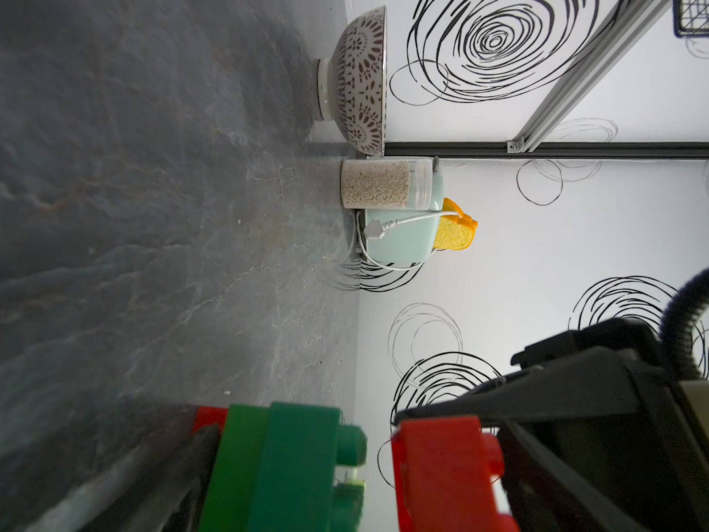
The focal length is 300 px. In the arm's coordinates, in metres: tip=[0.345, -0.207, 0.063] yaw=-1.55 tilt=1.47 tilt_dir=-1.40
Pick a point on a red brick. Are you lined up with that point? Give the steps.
Red brick: pixel (439, 470)
Going straight down, the gripper lands at: (180, 421)
Gap right in the picture ≈ -0.022 m (measured in the arm's xy plane; from this camera angle, the point appears right of the landing spot)
Gap up in the picture ≈ 0.016 m (measured in the arm's xy plane; from this camera angle, the point appears below the landing spot)
Picture right, in the arm's axes = (cos(yaw), sin(yaw)) = (cos(-1.55), sin(-1.55)) = (0.021, -1.000)
Picture up, in the arm's axes = (-sin(yaw), cos(yaw)) = (1.000, 0.021)
Move = gap right * picture right + gap up * picture up = -0.022 * (0.021, -1.000) + 0.016 * (1.000, 0.021) = (0.016, 0.022) m
Target = tip + move = (0.345, -0.207) + (0.016, 0.022) = (0.361, -0.185) m
Length of the move = sqrt(0.016^2 + 0.022^2) = 0.027 m
Lined up (within 0.02 m)? 0.027 >= 0.02, so no
